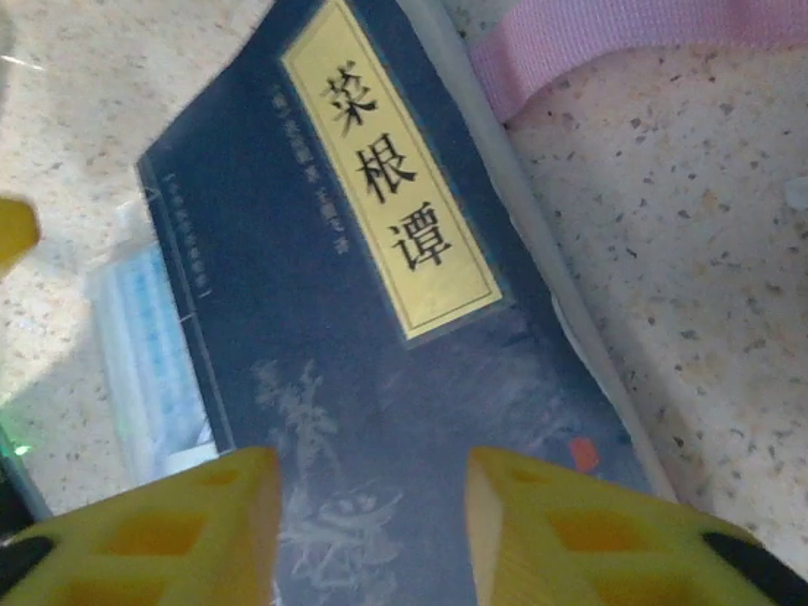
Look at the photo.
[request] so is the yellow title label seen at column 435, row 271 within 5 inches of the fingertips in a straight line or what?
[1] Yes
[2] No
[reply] 1
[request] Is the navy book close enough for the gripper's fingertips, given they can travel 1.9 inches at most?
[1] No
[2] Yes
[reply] 1
